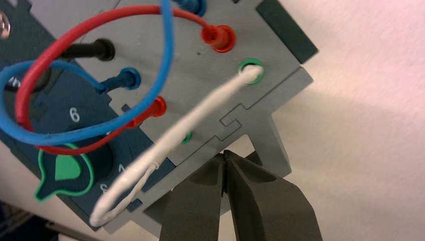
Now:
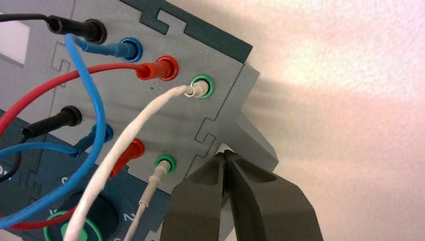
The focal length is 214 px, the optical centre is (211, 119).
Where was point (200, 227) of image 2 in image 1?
on the gripper
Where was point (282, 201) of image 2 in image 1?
on the gripper
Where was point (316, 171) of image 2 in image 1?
[410, 90]
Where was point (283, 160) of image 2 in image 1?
[366, 75]
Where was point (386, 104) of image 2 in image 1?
out of view
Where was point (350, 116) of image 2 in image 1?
out of view
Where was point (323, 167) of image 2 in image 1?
[421, 84]
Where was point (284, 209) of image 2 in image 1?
on the gripper
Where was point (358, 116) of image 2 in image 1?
out of view
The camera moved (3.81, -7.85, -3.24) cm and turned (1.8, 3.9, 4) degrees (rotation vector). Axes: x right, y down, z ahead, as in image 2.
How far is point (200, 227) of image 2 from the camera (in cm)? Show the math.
Same point in image 1: it moves with the camera, so can't triangulate
Estimated depth: about 6.9 cm
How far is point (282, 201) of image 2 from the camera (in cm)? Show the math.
Same point in image 1: it moves with the camera, so can't triangulate
Estimated depth: about 7.4 cm
